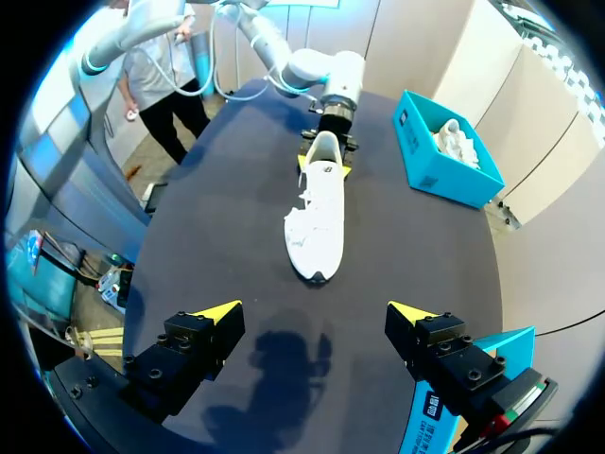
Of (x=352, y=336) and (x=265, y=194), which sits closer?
(x=352, y=336)

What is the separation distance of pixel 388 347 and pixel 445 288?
0.19 metres

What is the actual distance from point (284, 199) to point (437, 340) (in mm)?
402

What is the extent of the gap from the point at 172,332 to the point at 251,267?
299mm

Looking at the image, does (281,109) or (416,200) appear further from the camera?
(281,109)

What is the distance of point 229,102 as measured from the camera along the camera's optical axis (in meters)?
0.60

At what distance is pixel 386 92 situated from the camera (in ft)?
4.88

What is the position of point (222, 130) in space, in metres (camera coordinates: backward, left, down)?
(-0.517, 0.291, -0.319)

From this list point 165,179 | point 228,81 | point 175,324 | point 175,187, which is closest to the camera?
point 175,324

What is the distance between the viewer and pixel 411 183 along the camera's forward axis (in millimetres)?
482

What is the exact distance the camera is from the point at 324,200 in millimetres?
335

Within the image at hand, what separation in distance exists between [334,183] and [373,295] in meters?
0.22

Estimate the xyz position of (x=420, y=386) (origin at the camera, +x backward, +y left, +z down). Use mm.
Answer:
(-262, -205, 301)

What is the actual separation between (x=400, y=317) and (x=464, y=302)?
1.428 ft

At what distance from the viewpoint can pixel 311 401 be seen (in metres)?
0.26

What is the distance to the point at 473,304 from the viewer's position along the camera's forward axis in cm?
36.2

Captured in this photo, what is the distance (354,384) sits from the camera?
0.916 feet

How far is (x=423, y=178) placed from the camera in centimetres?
44.7

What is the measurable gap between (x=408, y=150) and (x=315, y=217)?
38.8 cm

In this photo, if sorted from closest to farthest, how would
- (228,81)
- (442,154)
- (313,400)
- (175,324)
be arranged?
(175,324) → (313,400) → (442,154) → (228,81)

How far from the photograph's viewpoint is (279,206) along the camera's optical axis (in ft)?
1.37

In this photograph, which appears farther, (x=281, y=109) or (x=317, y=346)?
(x=281, y=109)

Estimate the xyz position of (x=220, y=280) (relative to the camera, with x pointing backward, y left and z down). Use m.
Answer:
(-0.337, 0.178, 0.090)
